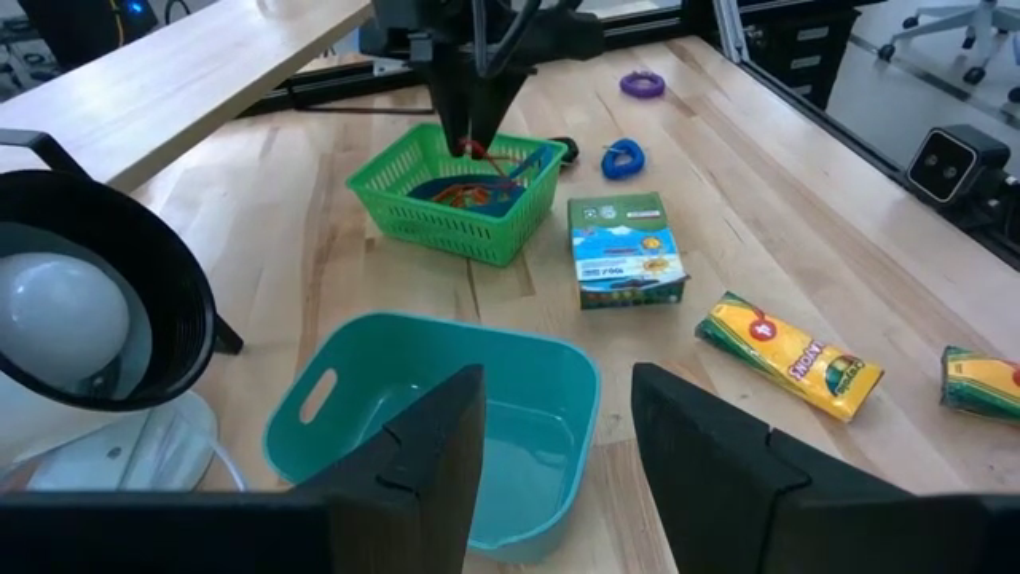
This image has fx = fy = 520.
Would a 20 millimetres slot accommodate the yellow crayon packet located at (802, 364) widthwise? nope
